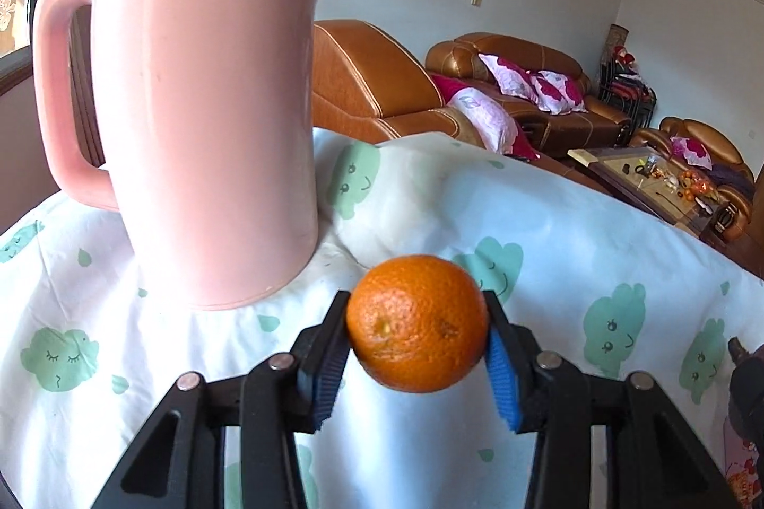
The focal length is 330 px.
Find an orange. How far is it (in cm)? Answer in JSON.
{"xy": [417, 315], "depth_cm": 8.8}
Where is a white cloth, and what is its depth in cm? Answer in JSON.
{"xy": [396, 468], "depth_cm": 10.0}
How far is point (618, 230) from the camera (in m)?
0.176
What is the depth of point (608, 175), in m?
1.315
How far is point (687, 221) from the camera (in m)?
1.124
